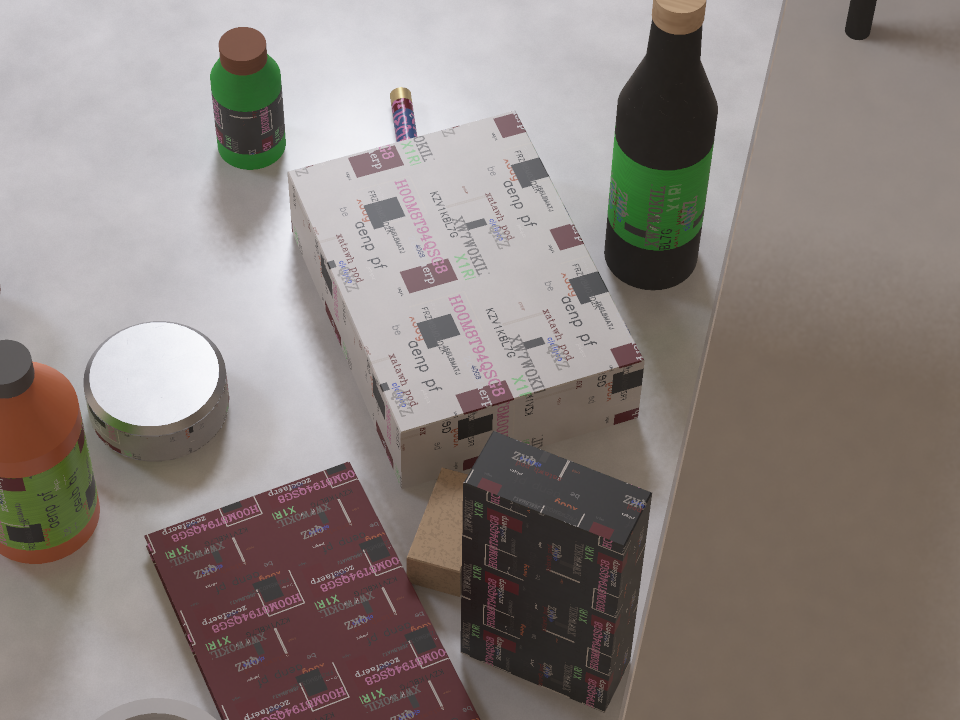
What is the distance between the can at (x=156, y=391) and the box at (x=463, y=296), measured point to point? In feet, please. Just the number.
Answer:
0.6
How far does the camera sit from the surface at (x=331, y=503)? In feet, please. Just the number.
Answer:
4.6
Estimate the distance between the camera and the box at (x=463, y=296). In feet, please. Just the number.
Answer:
4.7
How far does the camera sit from the can at (x=156, y=391)? In feet, please. Just the number.
Answer:
4.6
